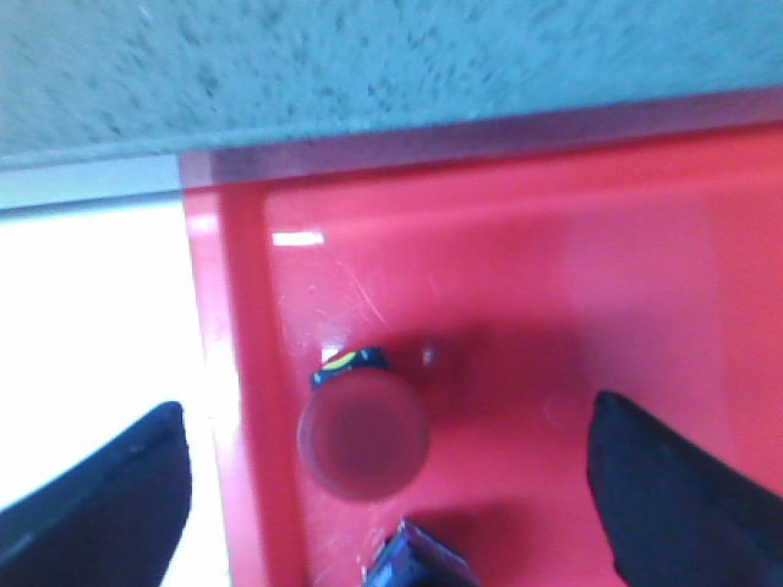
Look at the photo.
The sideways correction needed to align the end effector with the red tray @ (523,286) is fifty-two millimetres right.
